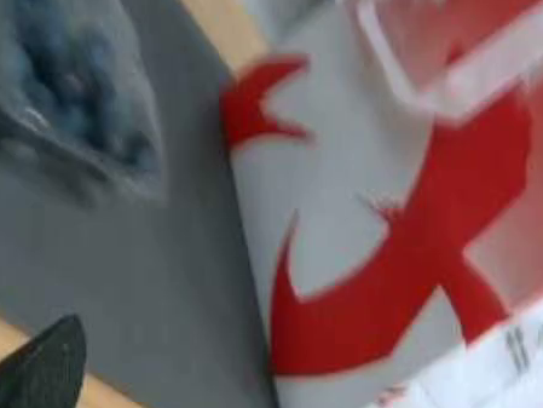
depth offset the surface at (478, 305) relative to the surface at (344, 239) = -0.062 m
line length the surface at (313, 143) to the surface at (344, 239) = 0.073 m
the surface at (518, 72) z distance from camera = 0.351 m
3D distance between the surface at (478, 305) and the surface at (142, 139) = 0.209 m
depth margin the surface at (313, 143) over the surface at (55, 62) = 0.185 m
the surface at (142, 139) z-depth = 0.295 m
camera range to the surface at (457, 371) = 0.360 m
